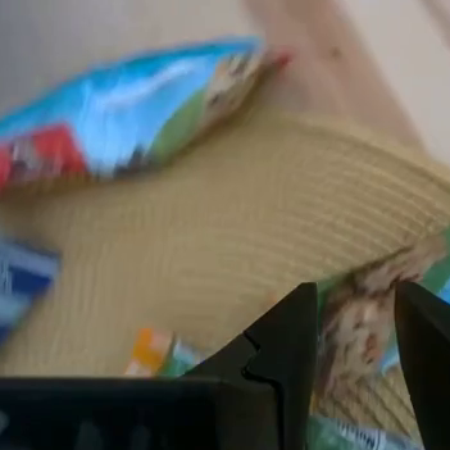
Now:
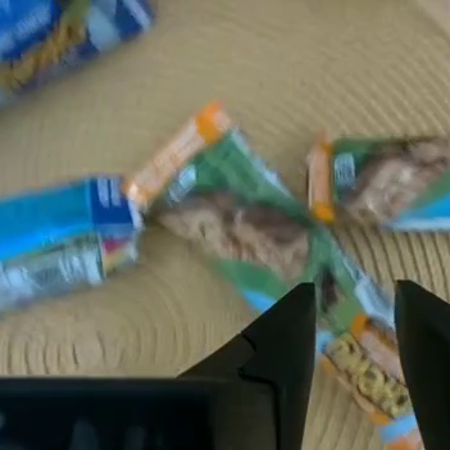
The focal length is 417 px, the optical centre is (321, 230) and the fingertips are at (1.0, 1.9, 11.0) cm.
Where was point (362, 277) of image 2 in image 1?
[377, 443]
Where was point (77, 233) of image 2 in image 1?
out of view
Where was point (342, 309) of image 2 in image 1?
out of view
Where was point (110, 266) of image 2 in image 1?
out of view
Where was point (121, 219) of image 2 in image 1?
out of view
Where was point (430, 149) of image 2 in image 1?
[382, 273]
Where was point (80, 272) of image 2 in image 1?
out of view
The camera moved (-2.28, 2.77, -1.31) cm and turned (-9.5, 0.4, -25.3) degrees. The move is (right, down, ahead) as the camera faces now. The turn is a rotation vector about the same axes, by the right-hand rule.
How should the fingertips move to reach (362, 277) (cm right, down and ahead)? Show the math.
Match in image 1: (377, 443)
Lens distortion: small
Without the rotation = (377, 443) rotated by (9.5, -0.4, 25.3) degrees = (295, 366)
Disparity in y = 366 - 277 = 89 px
Pixels from centre = 366 - 230 = 136 px
Depth = (focal length × move down - pixels from centre × move ahead) / disparity = (417 × 2.77 - 136 × (-1.31)) / 89 = (1155.09 - (-178.16)) / 89 = 1333.25 / 89 = 15.0 cm
Right of the camera = (x - centre x) × depth / focal length = (362 - 321) × 15.0 / 417 = 1.5 cm
Down from the camera = (y - centre y) × depth / focal length = (277 - 230) × 15.0 / 417 = 1.7 cm
From the fingertips = (right, down, depth) - fingertips = (1.5, 1.7, 15.0) - (1.0, 1.9, 11.0) = (0.5, -0.2, 4.0) cm
Would closing now pinch that exact spot? no
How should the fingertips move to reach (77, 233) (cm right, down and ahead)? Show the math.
Match in image 1: out of view, so can't triangulate
Depth by eye ≈ 13.3 cm
Right of the camera = (x - centre x) × depth / focal length = (77 - 321) × 13.3 / 417 = -7.8 cm
Down from the camera = (y - centre y) × depth / focal length = (233 - 230) × 13.3 / 417 = 0.1 cm
From the fingertips = (right, down, depth) - fingertips = (-7.8, 0.1, 13.3) - (1.0, 1.9, 11.0) = (-8.8, -1.8, 2.3) cm
Would closing now pinch that exact spot? no
